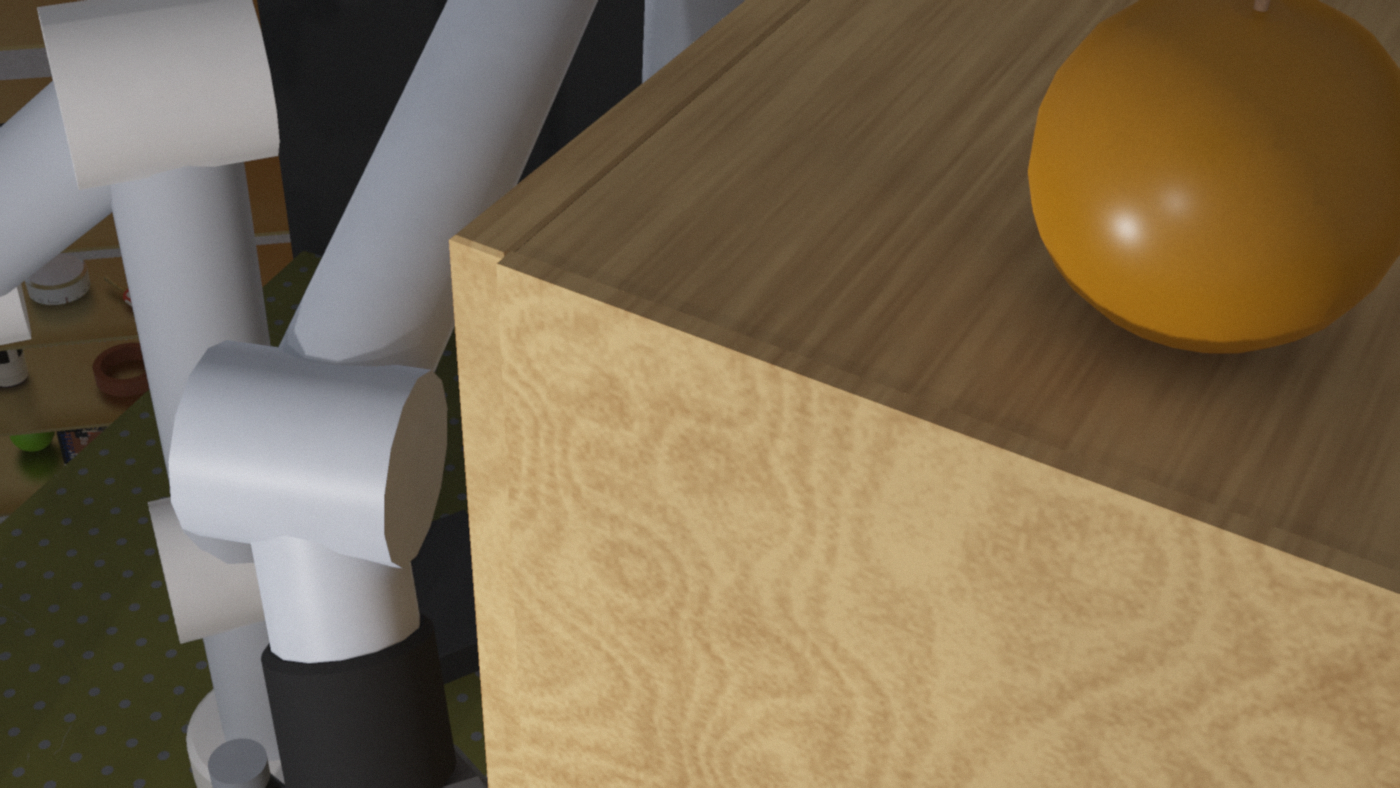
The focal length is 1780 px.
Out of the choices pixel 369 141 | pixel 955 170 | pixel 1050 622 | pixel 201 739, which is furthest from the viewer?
pixel 369 141

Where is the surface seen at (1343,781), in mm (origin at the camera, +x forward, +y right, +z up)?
(323, 117, -70)

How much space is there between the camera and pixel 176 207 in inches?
31.15

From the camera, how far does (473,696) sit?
3.756 ft

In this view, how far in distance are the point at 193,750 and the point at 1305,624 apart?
0.874 m

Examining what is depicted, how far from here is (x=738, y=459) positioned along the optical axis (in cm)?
35.6

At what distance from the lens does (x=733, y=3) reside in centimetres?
94.7

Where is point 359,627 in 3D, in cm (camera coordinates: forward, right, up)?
(63.6, -12.2, -8.3)

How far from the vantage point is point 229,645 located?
994 mm

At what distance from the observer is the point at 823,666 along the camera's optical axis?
0.378m

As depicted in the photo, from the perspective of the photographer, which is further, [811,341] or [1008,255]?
[1008,255]

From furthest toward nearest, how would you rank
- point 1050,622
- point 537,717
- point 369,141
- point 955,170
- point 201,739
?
point 369,141
point 201,739
point 537,717
point 955,170
point 1050,622

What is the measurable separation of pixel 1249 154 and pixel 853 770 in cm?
16.5

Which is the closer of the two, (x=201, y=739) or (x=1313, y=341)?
(x=1313, y=341)

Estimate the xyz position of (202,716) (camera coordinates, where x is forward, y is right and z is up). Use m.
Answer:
(1.081, -0.302, -0.196)

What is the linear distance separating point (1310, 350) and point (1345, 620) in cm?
6.5

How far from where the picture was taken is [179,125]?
753mm

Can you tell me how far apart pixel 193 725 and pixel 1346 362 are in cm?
87.3

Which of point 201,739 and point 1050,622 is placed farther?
point 201,739

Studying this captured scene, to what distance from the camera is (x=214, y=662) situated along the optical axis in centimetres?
101.3

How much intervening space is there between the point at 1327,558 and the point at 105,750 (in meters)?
0.951

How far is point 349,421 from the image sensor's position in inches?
24.10

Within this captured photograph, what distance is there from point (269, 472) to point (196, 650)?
603mm
